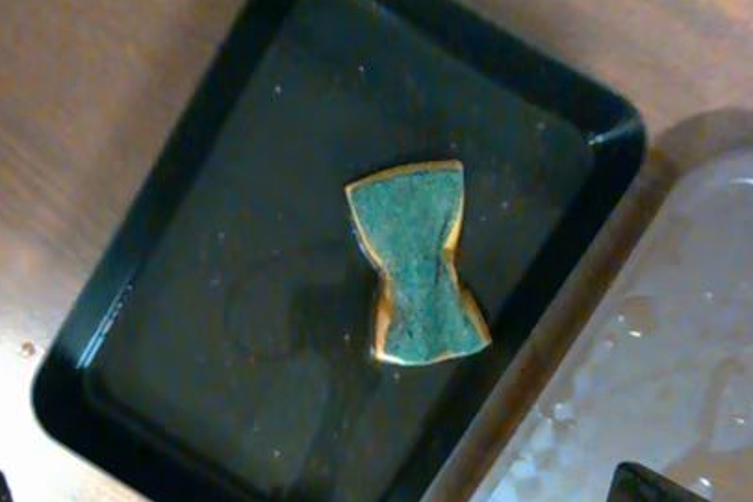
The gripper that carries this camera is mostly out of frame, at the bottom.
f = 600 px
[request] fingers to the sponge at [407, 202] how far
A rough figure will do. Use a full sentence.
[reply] The distance from the fingertips to the sponge is 0.20 m.
